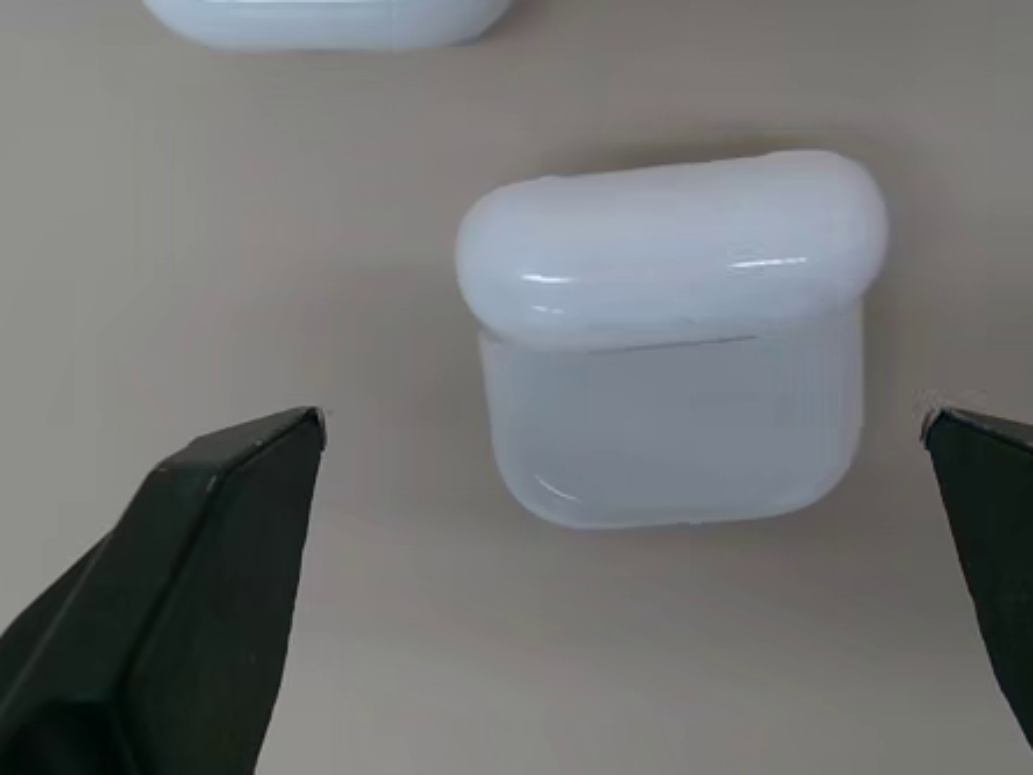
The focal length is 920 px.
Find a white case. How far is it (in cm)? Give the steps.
Location: (672, 342)
Edges: (483, 366), (859, 325)
Apparent size = √((859 - 483)² + (366 - 325)²) = 378 px
True size ≈ 5.0 cm
Distance from the camera = focal length × true size / apparent size = 920 × 5.0 / 378 = 12.2 cm
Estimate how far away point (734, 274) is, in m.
0.10
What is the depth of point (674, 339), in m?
0.11
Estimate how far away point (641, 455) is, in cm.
12.7
